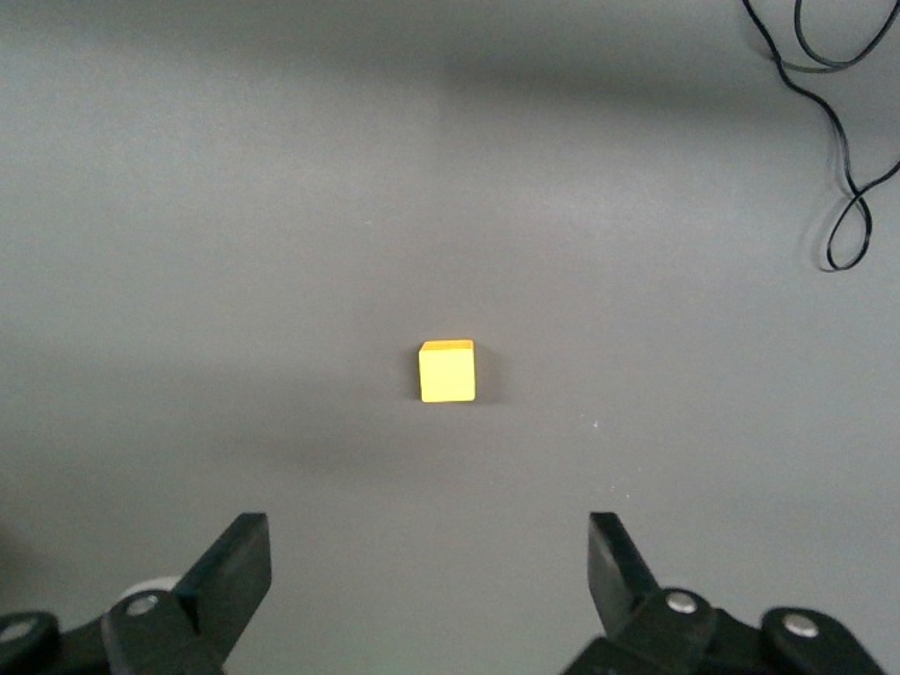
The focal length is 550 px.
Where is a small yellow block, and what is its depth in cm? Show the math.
Position in the image: (445, 359)
Opposite edges: (421, 372), (474, 370)
Size in the image = sqrt((474 - 421)^2 + (372 - 370)^2) = 53 px
Physical size: about 5.0 cm
Depth = focal length * physical size / size in the image = 550 * 5.0 / 53 = 51.9 cm
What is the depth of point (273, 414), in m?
0.578
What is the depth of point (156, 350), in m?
0.571
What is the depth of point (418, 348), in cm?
56.0
